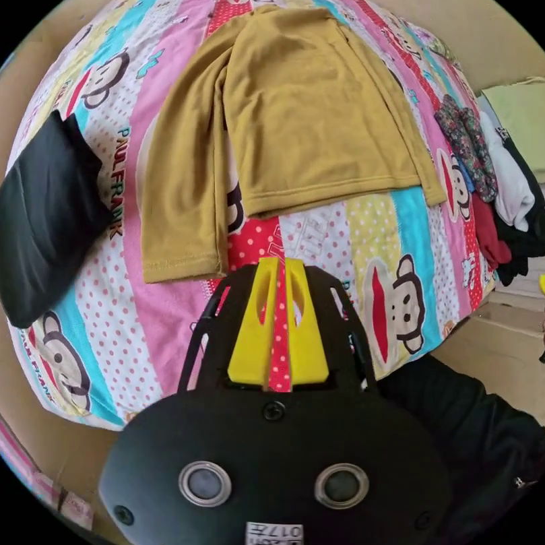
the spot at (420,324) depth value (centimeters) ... 36.2
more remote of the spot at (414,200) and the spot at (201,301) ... spot at (414,200)
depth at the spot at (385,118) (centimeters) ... 29.7
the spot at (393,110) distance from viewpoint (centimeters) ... 29.9
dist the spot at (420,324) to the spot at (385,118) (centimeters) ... 49.7
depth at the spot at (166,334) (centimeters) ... 27.2
